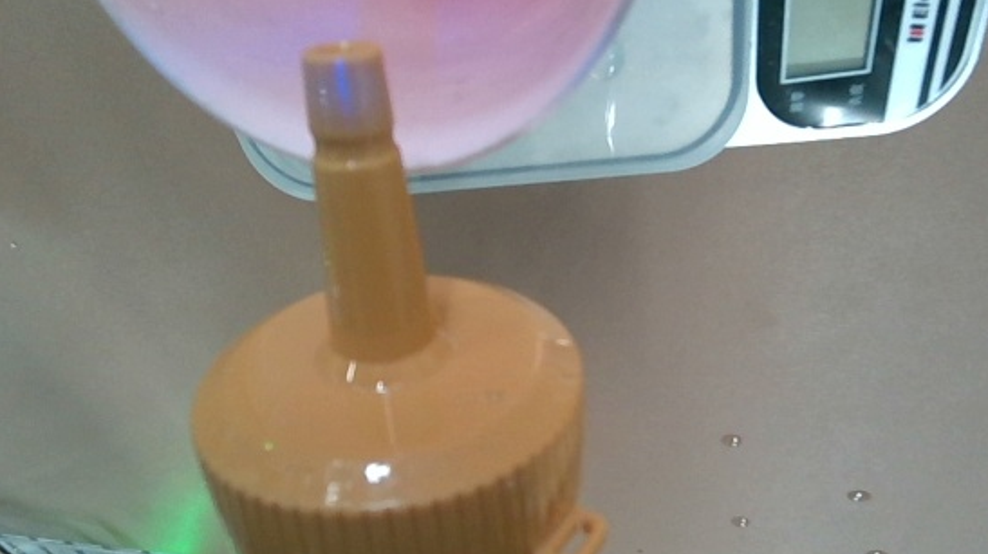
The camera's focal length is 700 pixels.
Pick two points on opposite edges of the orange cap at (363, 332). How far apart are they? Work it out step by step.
Physical size ≈ 4.2 cm
Edge pixels: (211, 368), (519, 296)
Size in pixels = √((519 − 211)² + (368 − 296)²) = 316 px
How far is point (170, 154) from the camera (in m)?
0.268
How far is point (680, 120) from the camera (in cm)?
18.2
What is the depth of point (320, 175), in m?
0.074
